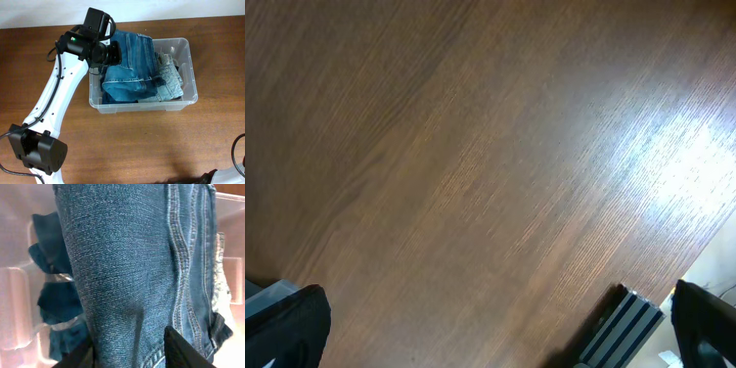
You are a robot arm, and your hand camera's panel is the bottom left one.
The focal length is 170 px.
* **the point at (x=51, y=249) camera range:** 0.227m
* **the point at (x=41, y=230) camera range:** 0.236m
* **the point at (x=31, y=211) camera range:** 0.275m
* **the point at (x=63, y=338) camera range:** 0.228m
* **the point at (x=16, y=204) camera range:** 0.268m
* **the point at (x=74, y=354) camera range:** 0.065m
